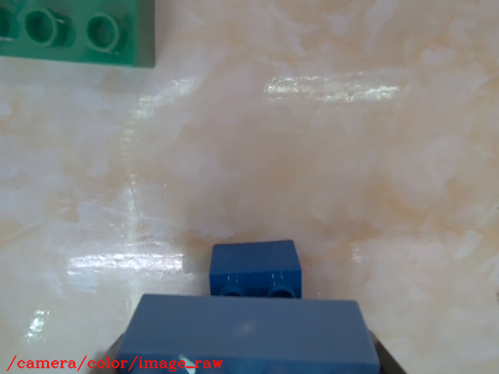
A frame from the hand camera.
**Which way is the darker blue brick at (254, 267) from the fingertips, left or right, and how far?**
Right by 0.004 m

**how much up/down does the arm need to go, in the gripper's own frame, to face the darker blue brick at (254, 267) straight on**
Up by 0.014 m

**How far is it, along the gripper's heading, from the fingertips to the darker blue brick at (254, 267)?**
0.020 m

